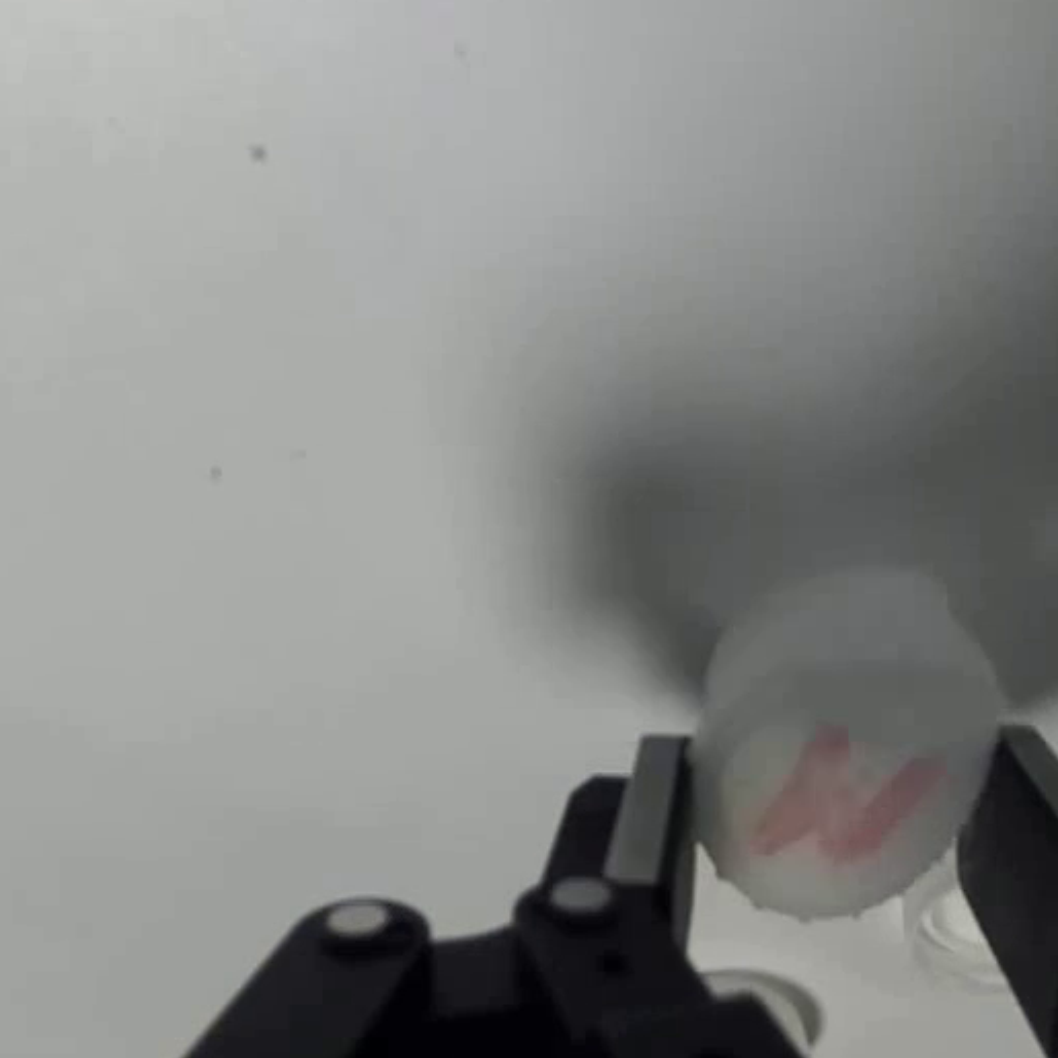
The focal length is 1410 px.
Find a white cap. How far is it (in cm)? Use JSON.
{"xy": [849, 711], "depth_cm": 15.6}
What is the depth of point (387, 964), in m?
0.118
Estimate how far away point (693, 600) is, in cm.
17.3
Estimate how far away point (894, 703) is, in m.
0.156
